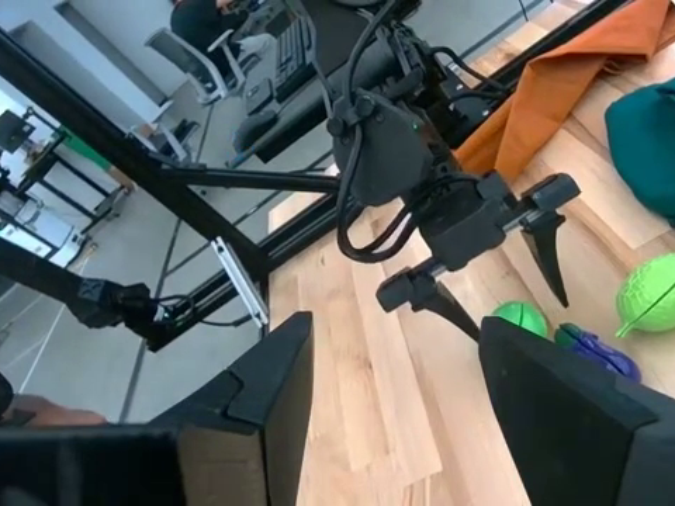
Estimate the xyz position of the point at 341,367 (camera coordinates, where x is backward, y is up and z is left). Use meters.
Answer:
(-0.532, -0.134, -0.005)

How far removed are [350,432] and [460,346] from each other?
144 mm

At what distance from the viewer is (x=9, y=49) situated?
0.521m

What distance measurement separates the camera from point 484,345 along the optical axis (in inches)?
4.13

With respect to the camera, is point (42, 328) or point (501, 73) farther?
point (42, 328)

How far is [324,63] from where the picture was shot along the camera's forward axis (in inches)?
14.93

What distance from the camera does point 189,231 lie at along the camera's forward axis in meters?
3.632

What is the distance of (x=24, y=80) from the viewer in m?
0.540

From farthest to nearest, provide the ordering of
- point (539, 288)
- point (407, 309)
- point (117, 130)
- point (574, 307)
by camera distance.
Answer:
point (117, 130) → point (407, 309) → point (539, 288) → point (574, 307)

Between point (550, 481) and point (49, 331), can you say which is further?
point (49, 331)

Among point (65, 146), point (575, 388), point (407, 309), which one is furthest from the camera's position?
point (65, 146)

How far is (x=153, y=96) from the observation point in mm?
5216

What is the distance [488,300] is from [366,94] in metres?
0.256

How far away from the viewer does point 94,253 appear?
4952mm

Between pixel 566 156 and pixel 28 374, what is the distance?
4591 mm

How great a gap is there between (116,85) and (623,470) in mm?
5886

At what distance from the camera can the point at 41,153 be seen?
16.140 feet

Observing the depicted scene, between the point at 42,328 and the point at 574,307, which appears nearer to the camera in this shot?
the point at 574,307

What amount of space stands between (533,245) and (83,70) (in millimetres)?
5697

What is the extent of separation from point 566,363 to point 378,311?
1.556 feet

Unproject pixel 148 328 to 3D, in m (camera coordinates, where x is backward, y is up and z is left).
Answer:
(-0.821, -0.135, 0.338)

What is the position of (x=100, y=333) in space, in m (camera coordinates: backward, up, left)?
(-3.466, -0.612, 1.787)

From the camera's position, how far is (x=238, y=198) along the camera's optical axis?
3036 millimetres
